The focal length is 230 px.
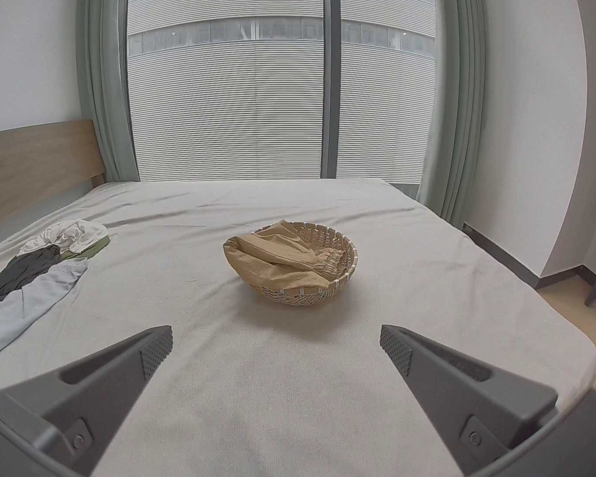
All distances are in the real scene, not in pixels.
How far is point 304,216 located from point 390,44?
1280 millimetres

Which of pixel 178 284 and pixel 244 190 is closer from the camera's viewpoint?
pixel 178 284

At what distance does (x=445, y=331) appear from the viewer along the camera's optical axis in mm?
409

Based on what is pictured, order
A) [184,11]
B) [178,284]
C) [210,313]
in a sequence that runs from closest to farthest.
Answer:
[210,313]
[178,284]
[184,11]

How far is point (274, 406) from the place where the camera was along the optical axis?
0.29 m

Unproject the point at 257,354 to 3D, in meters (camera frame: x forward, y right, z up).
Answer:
(0.369, -0.066, -0.200)

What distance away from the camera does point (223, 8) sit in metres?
0.96

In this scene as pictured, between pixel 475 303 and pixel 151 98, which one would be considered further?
pixel 151 98

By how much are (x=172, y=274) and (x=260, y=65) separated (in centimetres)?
135.7

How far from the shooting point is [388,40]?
42.56 inches

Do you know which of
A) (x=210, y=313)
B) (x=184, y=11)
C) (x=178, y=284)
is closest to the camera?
(x=210, y=313)

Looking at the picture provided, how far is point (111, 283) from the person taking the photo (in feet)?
1.57

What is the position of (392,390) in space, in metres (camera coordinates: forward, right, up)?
(0.314, 0.150, -0.239)

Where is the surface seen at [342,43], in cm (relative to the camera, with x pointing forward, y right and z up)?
(108.6, 30.3, 116.7)

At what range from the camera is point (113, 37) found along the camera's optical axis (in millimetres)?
799

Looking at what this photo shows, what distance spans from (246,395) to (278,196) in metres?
0.91

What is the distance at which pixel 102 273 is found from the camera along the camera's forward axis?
505mm

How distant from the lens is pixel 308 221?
2.755 feet

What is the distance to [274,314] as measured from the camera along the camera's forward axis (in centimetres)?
45.2

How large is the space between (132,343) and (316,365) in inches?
13.76

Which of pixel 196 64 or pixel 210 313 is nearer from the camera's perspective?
pixel 210 313

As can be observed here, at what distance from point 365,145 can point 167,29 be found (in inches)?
60.93

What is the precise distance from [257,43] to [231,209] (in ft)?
3.67
